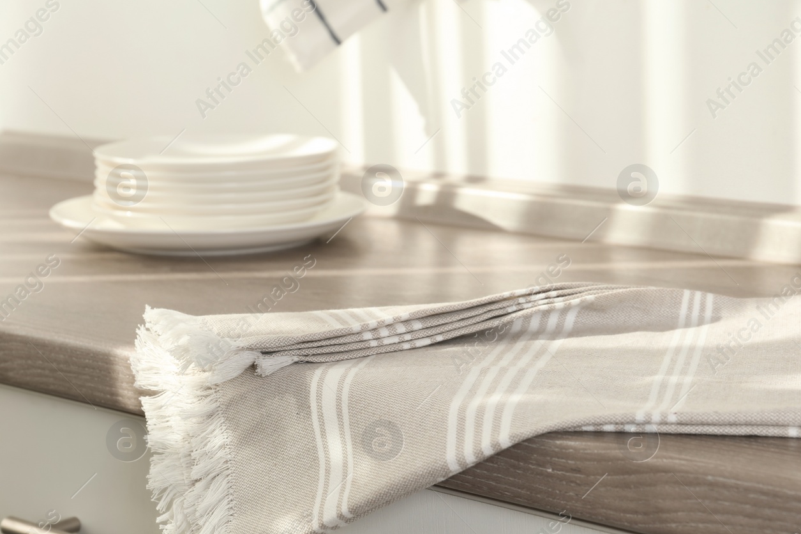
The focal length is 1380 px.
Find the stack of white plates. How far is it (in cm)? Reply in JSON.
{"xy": [212, 192], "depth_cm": 115.3}
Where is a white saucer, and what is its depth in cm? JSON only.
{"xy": [203, 237], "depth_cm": 113.0}
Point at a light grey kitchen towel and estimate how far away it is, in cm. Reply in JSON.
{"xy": [464, 396], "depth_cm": 78.6}
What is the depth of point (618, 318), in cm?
88.9
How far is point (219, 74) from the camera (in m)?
1.453
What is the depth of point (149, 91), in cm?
152.2
